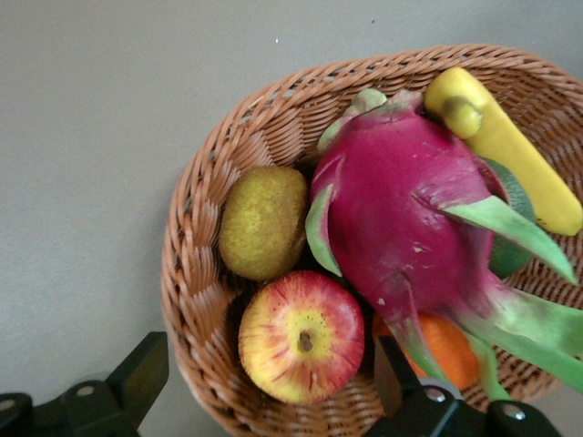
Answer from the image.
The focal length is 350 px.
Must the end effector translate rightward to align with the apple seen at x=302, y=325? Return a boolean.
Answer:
True
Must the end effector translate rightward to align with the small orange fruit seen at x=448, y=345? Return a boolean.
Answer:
True
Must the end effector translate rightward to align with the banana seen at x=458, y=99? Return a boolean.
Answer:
True
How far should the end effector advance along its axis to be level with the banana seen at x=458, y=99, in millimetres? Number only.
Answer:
25
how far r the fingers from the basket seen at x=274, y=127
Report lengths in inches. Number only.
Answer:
4.9
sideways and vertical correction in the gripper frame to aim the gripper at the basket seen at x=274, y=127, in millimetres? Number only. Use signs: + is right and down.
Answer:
(-1, -113)
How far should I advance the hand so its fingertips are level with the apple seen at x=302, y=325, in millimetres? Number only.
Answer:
22
